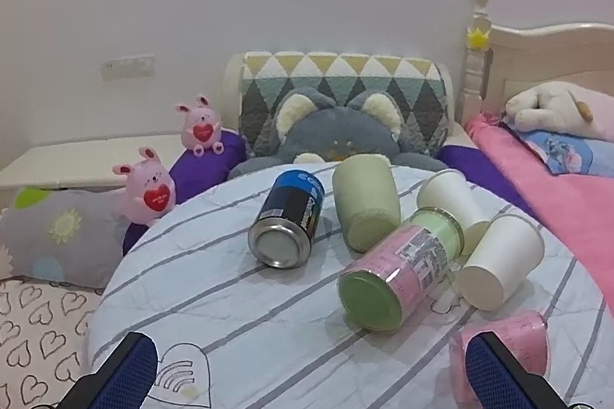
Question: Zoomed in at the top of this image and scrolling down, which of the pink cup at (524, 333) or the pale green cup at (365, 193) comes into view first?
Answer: the pale green cup

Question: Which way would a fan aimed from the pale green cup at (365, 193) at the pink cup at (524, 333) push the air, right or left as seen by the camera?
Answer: right

